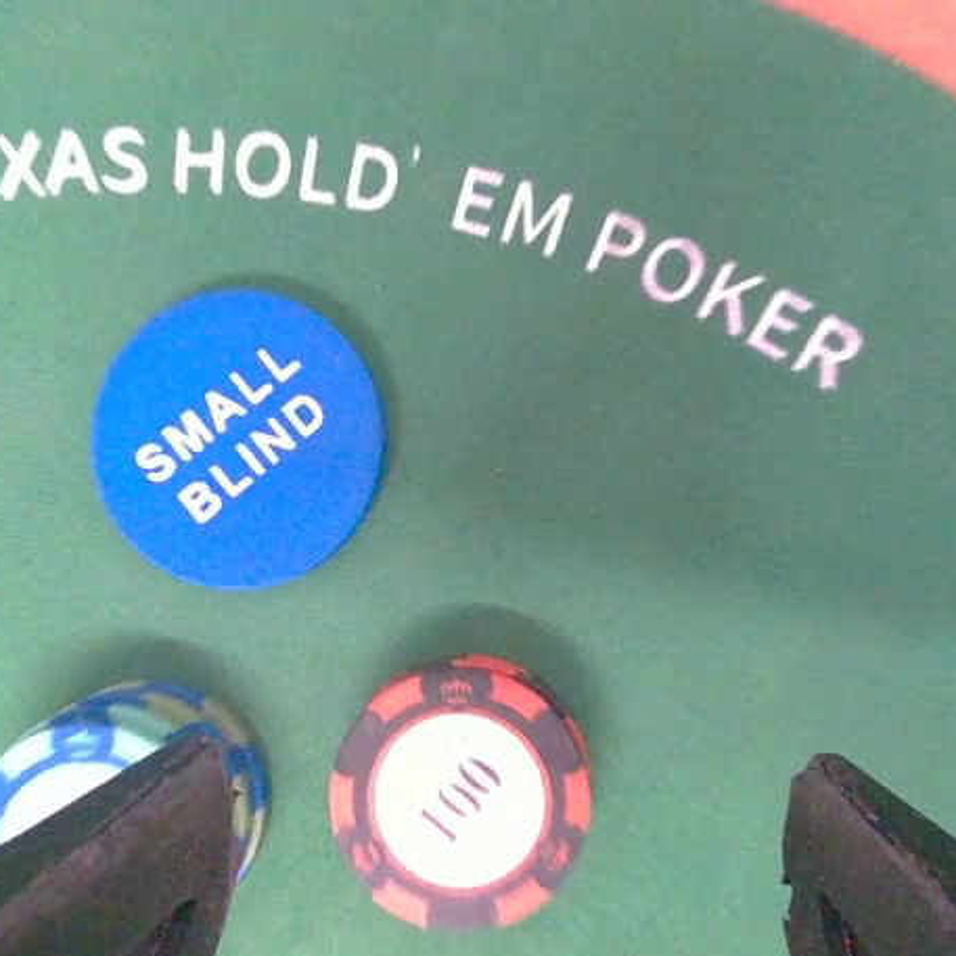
To stop the blue disc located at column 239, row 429 from being pushed sideways into the chip located at column 461, row 772, which side of the blue disc should a stopper go on, left or right, as the camera sees it?
Answer: right
If the blue disc stays put and the chip located at column 461, row 772 is nudged sideways toward it, is the chip located at column 461, row 772 nudged right or left?
Answer: left
If you slide a sheet of paper down over the printed photo from its top edge, which of the chip located at column 461, row 772 or the blue disc gets hidden first?
Answer: the blue disc
